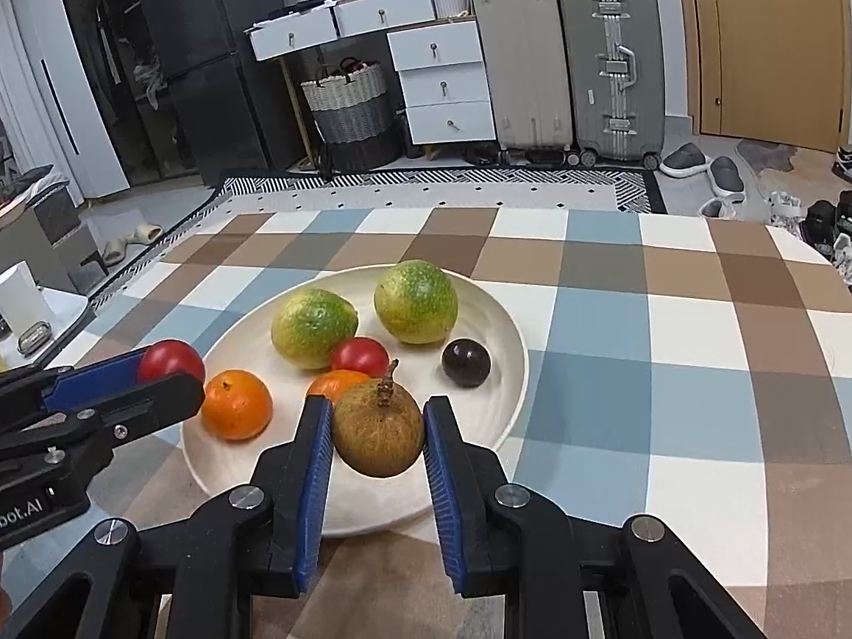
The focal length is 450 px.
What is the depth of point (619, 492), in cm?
18.4
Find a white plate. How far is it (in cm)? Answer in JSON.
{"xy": [360, 505], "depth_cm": 21.3}
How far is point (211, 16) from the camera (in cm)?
174.7
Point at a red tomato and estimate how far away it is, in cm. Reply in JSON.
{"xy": [364, 355], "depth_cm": 26.1}
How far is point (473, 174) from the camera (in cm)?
173.7
